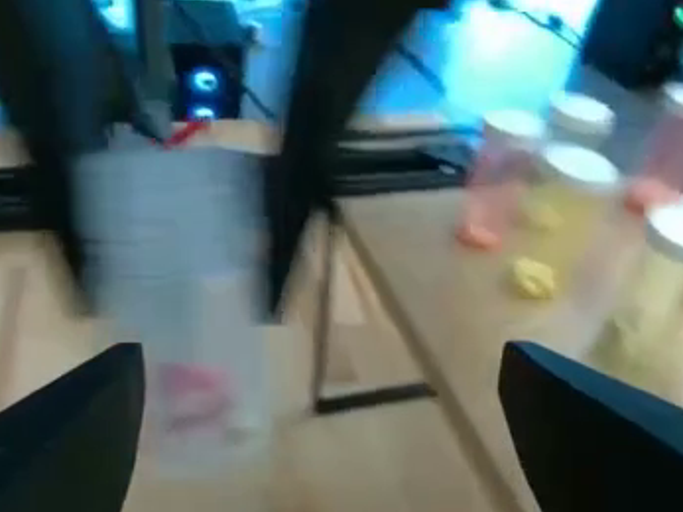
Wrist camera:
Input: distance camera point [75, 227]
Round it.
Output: about 12 cm
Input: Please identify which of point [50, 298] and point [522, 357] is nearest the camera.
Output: point [522, 357]
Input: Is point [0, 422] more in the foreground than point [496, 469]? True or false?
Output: true
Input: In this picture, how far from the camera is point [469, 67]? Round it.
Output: about 315 cm
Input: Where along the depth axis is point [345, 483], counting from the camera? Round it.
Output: about 36 cm
